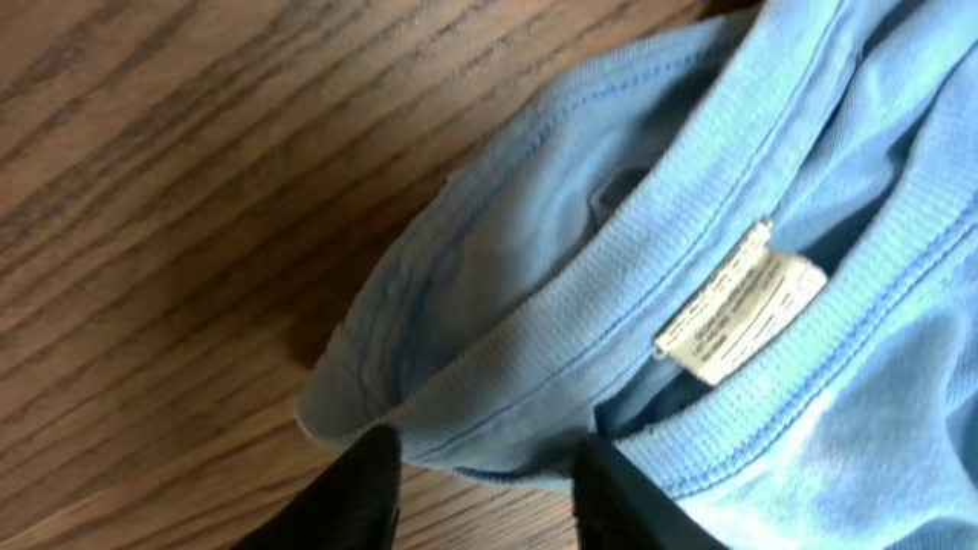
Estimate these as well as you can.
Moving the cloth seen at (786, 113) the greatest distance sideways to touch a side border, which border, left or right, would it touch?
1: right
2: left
2
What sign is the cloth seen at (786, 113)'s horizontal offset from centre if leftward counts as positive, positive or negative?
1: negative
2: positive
1
